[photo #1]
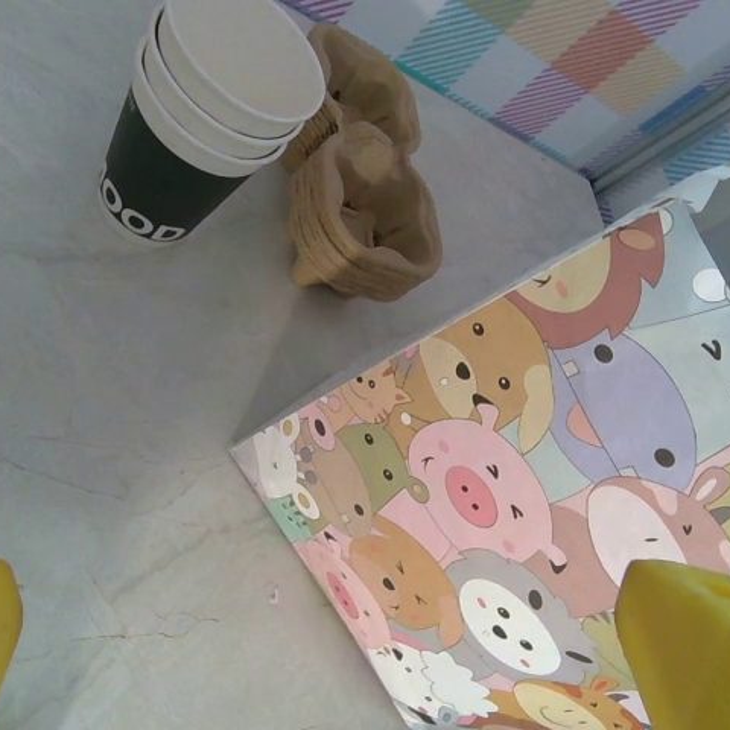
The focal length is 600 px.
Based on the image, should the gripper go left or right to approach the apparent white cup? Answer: left
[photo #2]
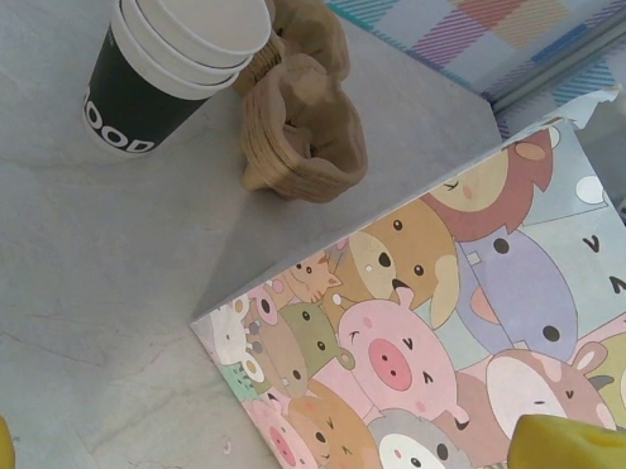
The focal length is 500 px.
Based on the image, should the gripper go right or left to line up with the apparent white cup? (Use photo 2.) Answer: left
